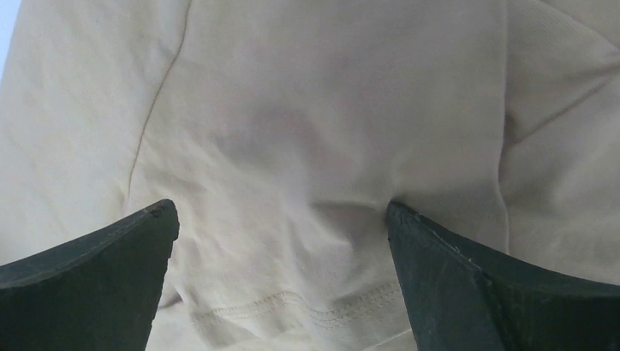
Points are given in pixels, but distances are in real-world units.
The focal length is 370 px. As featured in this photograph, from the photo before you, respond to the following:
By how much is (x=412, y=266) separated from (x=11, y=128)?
243 mm

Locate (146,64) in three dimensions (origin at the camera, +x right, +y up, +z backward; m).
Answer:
(-0.074, 0.050, -0.162)

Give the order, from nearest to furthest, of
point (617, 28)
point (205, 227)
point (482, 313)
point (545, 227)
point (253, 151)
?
point (482, 313) → point (617, 28) → point (545, 227) → point (253, 151) → point (205, 227)

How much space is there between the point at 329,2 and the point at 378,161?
0.060 meters

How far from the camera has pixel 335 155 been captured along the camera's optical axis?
0.475 ft

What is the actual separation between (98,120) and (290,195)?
113 mm

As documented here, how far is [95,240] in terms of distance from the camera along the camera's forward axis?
98 millimetres

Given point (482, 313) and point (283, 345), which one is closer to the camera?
point (482, 313)

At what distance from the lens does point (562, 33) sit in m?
0.106

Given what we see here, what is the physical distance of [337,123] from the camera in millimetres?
140

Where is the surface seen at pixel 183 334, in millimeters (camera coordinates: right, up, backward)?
(-80, -101, -232)

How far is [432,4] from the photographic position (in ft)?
0.374

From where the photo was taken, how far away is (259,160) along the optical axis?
159 millimetres

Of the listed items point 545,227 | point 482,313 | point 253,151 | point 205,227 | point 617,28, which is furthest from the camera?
point 205,227

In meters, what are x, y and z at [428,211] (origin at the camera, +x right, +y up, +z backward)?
(0.045, -0.013, -0.141)

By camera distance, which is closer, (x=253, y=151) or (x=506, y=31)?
(x=506, y=31)

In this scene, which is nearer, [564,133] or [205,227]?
[564,133]

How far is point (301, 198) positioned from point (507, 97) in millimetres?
84

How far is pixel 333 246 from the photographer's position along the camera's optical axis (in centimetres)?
15.8

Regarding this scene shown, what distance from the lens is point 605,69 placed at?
0.350ft

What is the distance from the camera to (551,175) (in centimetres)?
12.3

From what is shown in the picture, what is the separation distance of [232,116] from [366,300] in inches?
3.92

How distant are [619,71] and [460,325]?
86 mm
